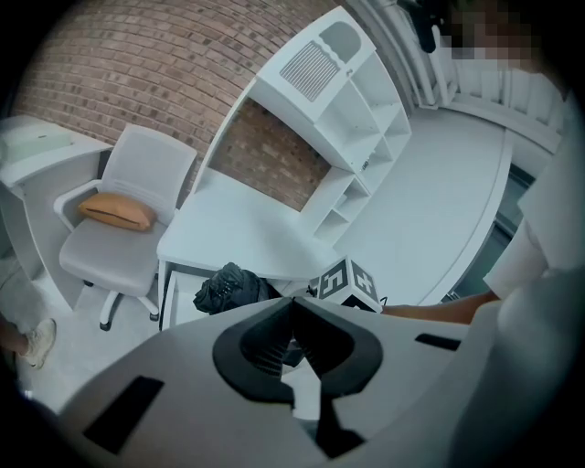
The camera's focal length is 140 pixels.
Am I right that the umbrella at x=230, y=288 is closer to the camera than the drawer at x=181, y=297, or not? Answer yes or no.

Yes

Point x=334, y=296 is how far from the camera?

15.0 cm

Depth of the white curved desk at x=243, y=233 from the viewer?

46.0 cm

